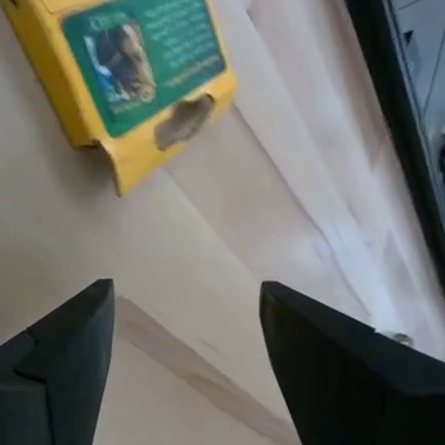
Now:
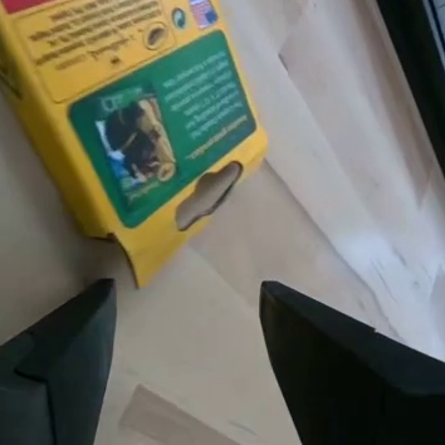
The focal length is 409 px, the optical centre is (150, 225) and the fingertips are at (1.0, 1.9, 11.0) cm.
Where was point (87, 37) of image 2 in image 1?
out of view
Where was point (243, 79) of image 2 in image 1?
[215, 22]
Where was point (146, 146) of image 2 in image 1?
[129, 67]
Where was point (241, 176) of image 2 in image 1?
[213, 110]
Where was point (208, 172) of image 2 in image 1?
[183, 100]
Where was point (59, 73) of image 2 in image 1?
out of view
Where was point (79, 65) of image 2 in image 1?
out of view
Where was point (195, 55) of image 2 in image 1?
out of view
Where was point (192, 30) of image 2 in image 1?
out of view
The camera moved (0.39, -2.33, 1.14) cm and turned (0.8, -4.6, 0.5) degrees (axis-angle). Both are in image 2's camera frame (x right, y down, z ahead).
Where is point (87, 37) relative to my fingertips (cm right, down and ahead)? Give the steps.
Match in image 1: out of view, so can't triangulate
Estimated depth ≈ 9.5 cm
Right of the camera = (x - centre x) · depth / focal length = (87 - 150) · 9.5 / 409 = -1.5 cm
Down from the camera = (y - centre y) · depth / focal length = (37 - 225) · 9.5 / 409 = -4.4 cm
From the fingertips = (right, down, depth) - fingertips = (-1.5, -4.4, 9.5) - (1.0, 1.9, 11.0) = (-2.5, -6.3, -1.5) cm
Would the fingertips close on that exact spot? no
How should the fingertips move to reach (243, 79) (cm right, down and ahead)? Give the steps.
Match in image 1: (215, 22)
Lens distortion: small
Corrected for the turn = (215, 22) rotated by (-0.8, 4.6, -0.5) degrees = (247, 25)
Shift in y = 25 - 79 = -54 px
Pixels from centre = 25 - 225 = -200 px
Depth = (focal length · move down - pixels from centre · move ahead) / shift = (409 · (-2.33) - (-200) · 1.14) / (-54) = (-952.97 - (-228)) / (-54) = -724.97 / (-54) = 13.4 cm
Right of the camera = (x - centre x) · depth / focal length = (243 - 150) · 13.4 / 409 = 3.0 cm
Down from the camera = (y - centre y) · depth / focal length = (79 - 225) · 13.4 / 409 = -4.8 cm
From the fingertips = (right, down, depth) - fingertips = (3.0, -4.8, 13.4) - (1.0, 1.9, 11.0) = (2.0, -6.7, 2.4) cm
Would the fingertips close on that exact spot? no
